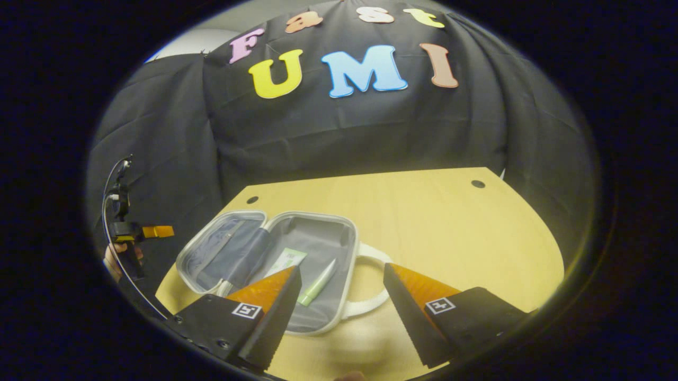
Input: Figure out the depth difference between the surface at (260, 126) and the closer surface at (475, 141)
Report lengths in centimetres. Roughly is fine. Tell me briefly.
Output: Looks like 17cm.
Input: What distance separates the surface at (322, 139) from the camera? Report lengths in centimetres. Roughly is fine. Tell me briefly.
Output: Depth: 75cm.
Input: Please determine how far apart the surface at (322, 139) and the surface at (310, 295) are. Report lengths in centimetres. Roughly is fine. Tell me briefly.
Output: Straight line: 70cm.
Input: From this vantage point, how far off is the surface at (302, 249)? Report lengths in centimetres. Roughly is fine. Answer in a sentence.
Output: Its depth is about 36cm.
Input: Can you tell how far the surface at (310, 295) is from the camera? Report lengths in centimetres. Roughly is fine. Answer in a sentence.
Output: The surface at (310, 295) sits about 24cm away.
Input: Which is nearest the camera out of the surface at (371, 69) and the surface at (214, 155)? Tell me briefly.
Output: The surface at (371, 69), by the look of it.
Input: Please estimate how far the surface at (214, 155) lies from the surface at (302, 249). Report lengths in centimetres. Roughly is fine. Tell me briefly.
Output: Straight line: 93cm.
